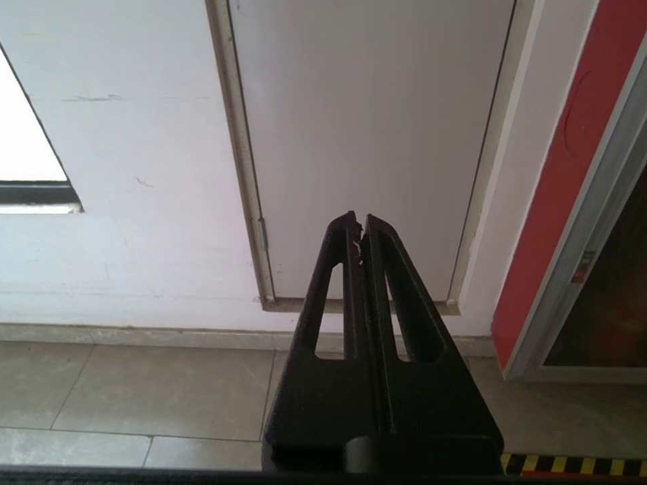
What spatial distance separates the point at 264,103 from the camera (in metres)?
0.908

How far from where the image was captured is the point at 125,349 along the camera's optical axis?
1402mm

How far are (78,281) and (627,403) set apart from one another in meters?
1.571

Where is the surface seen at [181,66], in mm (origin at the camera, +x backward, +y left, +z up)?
(-840, 272, 338)

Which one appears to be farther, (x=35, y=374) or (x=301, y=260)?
(x=35, y=374)

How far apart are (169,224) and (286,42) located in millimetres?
531

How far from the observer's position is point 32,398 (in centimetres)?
128.4

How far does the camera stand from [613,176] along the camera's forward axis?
2.379 feet

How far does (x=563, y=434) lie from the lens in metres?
1.132

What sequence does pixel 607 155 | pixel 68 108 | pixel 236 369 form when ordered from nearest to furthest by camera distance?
pixel 607 155 → pixel 68 108 → pixel 236 369

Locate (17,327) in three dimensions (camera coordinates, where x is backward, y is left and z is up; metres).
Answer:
(-1.404, 0.994, -0.275)

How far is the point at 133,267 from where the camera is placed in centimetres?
120.7

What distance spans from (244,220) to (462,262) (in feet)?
1.883

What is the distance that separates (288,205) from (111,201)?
16.97 inches

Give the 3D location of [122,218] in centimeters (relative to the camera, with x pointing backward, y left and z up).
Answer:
(-109.3, 50.5, 6.0)

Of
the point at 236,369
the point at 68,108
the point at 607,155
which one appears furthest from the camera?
the point at 236,369

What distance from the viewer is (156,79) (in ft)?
2.815

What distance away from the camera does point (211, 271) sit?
3.918 ft

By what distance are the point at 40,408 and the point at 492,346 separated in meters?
1.340

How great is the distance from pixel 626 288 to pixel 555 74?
0.453 m

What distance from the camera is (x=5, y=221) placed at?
3.712ft

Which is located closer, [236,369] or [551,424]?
[551,424]
